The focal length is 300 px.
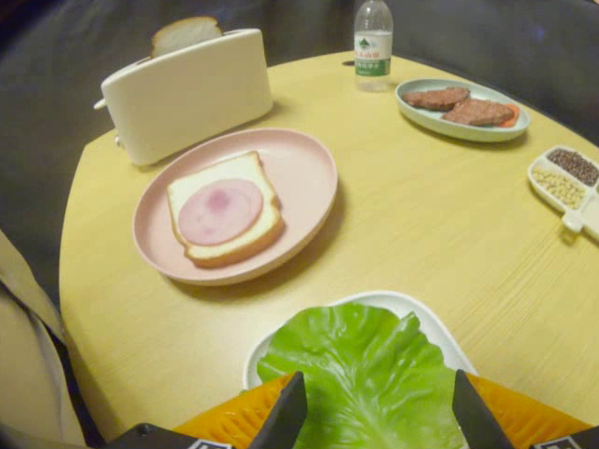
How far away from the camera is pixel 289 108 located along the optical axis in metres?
0.469

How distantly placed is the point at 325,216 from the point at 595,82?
546 mm

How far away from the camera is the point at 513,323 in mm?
176

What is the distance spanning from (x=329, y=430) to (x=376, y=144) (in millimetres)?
344

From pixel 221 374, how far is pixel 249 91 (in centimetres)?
38.3

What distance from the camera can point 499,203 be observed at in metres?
0.263

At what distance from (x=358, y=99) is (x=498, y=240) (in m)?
0.354

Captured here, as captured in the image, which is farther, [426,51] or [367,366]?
[426,51]

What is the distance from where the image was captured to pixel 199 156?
34.6 cm

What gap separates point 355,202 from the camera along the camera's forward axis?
0.293 metres

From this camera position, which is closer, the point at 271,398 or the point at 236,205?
the point at 271,398

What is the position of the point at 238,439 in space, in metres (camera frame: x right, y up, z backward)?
(-0.028, -0.081, -0.079)

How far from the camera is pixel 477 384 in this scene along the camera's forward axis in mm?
101

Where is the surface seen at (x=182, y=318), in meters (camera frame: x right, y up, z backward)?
(-0.103, -0.083, -0.232)

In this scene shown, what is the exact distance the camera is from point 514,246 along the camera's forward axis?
0.734 ft

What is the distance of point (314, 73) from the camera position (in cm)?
59.3

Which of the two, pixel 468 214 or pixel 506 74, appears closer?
pixel 468 214

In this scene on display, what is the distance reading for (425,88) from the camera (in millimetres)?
435

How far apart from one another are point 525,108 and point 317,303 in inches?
21.17

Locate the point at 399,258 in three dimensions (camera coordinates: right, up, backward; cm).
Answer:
(8.1, -3.2, -23.9)

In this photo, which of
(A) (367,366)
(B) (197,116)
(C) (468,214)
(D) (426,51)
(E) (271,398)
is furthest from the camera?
(D) (426,51)

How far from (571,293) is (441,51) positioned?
2.364 ft

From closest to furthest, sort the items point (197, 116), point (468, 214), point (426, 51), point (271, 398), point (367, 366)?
1. point (271, 398)
2. point (367, 366)
3. point (468, 214)
4. point (197, 116)
5. point (426, 51)
